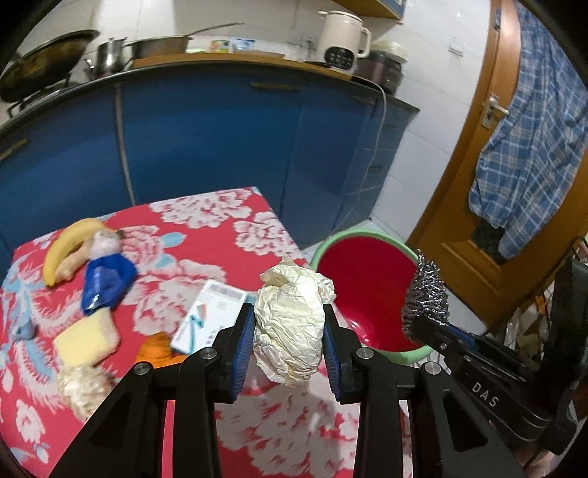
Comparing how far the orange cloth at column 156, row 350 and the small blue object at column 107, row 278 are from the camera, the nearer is the orange cloth.
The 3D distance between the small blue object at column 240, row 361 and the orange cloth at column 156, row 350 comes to 142 millimeters.
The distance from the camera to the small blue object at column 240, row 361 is 80 millimeters.
